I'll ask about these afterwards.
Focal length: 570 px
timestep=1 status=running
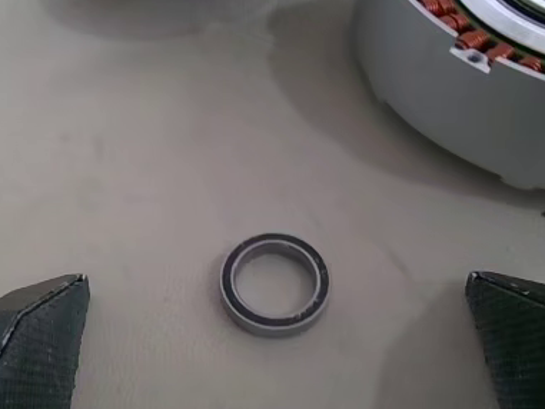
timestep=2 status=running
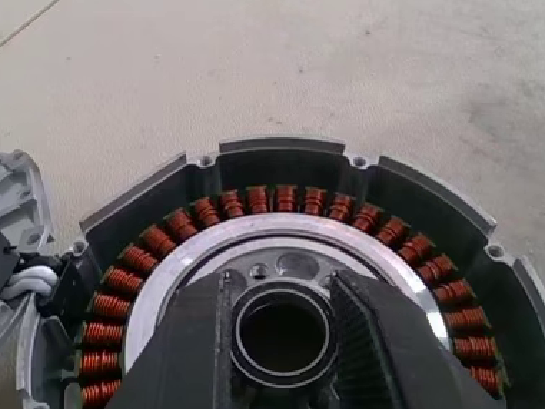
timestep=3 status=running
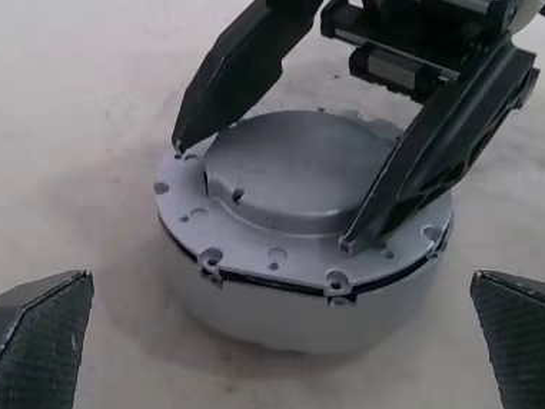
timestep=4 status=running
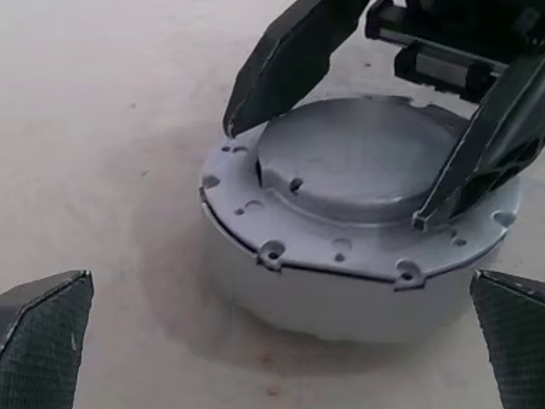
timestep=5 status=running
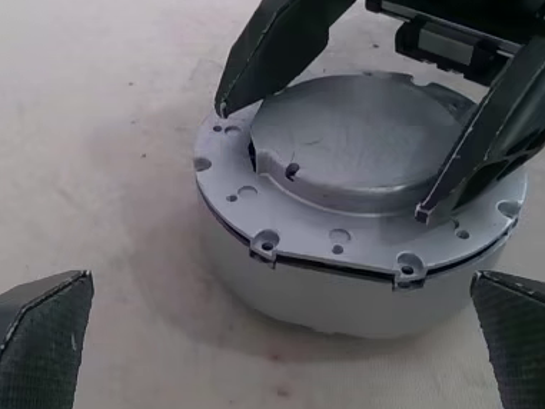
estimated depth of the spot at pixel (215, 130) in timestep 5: 17.0 cm
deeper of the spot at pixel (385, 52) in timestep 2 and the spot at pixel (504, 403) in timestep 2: the spot at pixel (385, 52) in timestep 2
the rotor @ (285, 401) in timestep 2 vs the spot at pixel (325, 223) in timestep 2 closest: the rotor @ (285, 401) in timestep 2
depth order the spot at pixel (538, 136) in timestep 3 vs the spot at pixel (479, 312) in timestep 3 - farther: the spot at pixel (538, 136) in timestep 3
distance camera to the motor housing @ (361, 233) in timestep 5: 14.0 cm
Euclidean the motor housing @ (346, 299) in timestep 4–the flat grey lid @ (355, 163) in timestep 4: 4.1 cm
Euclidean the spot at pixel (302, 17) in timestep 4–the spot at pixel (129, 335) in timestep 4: 11.3 cm
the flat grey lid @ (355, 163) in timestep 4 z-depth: 16.6 cm
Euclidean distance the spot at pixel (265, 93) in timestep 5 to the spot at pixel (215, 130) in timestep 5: 1.9 cm
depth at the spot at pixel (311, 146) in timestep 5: 15.6 cm
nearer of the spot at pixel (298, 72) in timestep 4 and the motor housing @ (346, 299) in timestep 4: the motor housing @ (346, 299) in timestep 4
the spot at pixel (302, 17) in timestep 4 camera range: 18.3 cm
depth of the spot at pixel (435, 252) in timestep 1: 11.4 cm
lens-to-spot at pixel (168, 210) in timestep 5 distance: 19.5 cm
